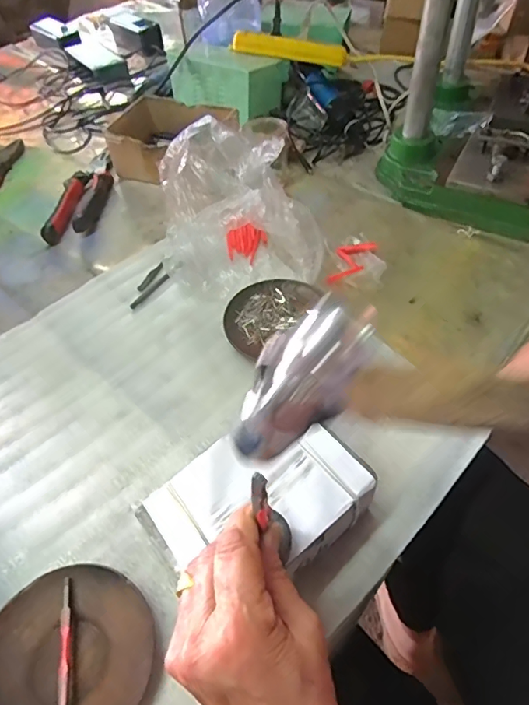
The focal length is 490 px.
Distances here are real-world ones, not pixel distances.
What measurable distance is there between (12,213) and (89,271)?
19.3 centimetres

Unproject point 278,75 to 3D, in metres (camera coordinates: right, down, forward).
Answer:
(0.022, -0.446, 0.786)

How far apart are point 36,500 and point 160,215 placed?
0.395 meters

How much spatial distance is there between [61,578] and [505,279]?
20.55 inches

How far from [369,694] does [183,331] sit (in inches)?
14.21

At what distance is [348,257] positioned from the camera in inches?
22.43

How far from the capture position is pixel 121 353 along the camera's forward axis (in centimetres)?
50.0

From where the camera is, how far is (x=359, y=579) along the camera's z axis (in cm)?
35.5

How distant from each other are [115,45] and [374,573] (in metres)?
1.244

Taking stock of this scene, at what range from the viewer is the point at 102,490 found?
40.8 centimetres

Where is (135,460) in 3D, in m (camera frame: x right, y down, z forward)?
(-0.112, 0.094, 0.426)

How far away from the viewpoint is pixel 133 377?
0.481m

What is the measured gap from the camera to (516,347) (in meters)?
0.484

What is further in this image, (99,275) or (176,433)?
(99,275)

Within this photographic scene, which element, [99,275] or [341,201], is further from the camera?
[341,201]

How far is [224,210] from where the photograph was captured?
51.6 cm

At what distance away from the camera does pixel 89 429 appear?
44.7 cm

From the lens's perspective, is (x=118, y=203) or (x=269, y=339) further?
(x=118, y=203)

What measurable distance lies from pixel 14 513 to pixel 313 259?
1.236 ft

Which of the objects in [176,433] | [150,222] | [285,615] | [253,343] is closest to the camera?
[285,615]

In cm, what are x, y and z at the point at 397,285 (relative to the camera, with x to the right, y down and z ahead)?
(14.9, -7.4, 54.6)

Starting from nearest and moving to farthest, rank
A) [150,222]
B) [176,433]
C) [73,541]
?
[73,541], [176,433], [150,222]

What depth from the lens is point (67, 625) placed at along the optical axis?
13.04 inches
